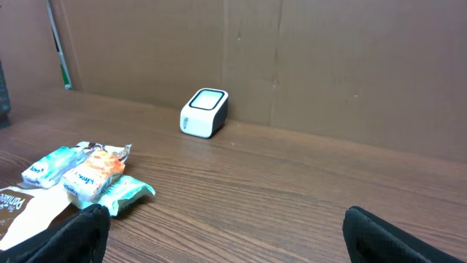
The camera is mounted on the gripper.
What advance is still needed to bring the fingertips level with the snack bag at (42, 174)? 20.7 cm.
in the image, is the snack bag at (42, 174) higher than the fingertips Yes.
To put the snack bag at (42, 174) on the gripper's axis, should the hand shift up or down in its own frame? Down.
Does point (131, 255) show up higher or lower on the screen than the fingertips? Lower.
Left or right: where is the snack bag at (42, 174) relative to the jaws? Left.
